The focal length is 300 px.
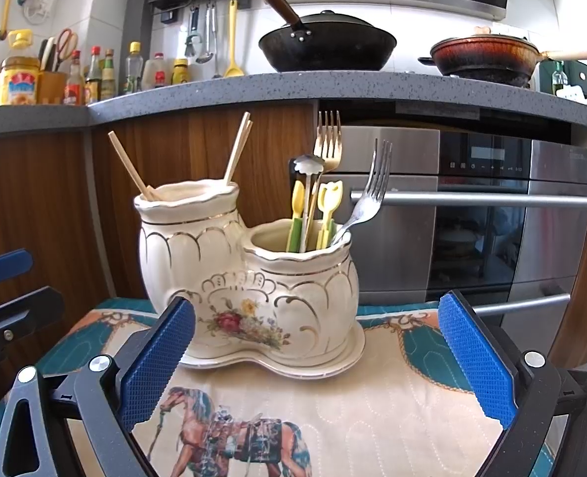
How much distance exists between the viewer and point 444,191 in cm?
45.6

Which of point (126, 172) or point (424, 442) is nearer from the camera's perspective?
point (424, 442)

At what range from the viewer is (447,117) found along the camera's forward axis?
0.519m

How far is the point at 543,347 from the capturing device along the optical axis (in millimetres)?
525

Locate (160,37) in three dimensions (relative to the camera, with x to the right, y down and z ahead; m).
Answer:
(-0.551, -0.776, 0.928)

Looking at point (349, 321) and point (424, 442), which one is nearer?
point (424, 442)

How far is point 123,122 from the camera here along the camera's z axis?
49.0 cm

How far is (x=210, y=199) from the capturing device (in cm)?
19.7

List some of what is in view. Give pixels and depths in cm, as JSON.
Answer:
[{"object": "steel oven", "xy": [491, 222], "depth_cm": 45.9}, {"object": "flower-topped spoon", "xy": [311, 168], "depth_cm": 25.4}, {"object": "black wok", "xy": [328, 45], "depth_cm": 56.6}, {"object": "white ceramic double utensil holder", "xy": [264, 282], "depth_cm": 20.1}, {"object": "silver fork", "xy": [370, 193], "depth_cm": 21.7}, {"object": "grey counter", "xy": [269, 87], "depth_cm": 41.4}]

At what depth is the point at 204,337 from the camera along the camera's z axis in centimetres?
22.1

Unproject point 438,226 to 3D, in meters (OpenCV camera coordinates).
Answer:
(0.245, -0.018, 0.476)

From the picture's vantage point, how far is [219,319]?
0.213 metres

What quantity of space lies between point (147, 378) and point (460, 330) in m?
0.099

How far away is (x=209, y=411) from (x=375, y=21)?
1.134m

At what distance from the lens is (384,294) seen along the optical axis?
0.530 meters

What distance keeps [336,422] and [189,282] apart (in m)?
0.143

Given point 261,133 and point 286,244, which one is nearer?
point 286,244

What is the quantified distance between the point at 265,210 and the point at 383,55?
49.6 cm
